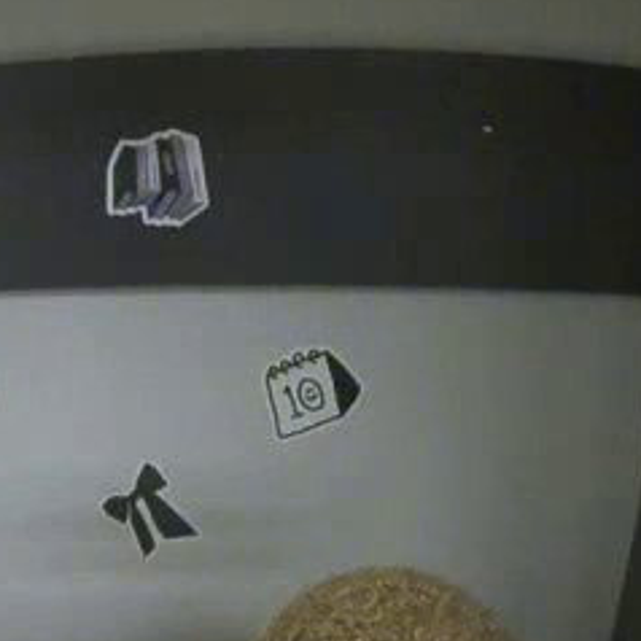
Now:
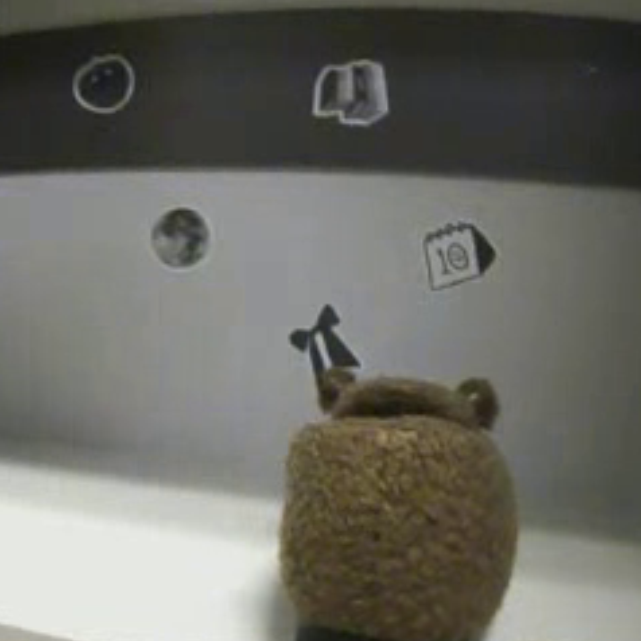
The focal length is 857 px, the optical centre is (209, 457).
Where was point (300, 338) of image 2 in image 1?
[118, 506]
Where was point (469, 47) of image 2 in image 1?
[312, 105]
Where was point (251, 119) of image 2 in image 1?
[24, 222]
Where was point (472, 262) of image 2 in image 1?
[329, 401]
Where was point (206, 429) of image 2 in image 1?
[16, 623]
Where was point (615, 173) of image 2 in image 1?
[510, 273]
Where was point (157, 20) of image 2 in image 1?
out of view
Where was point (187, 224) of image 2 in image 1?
out of view
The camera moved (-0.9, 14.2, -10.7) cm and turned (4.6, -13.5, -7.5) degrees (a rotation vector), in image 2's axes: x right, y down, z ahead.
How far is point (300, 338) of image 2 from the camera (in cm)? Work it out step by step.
In image 1: (118, 506)
Lens distortion: too large to triangulate
Estimated depth ≈ 51.1 cm
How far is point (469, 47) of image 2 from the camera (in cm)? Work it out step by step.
In image 1: (312, 105)
Lens distortion: too large to triangulate
Estimated depth ≈ 43.8 cm
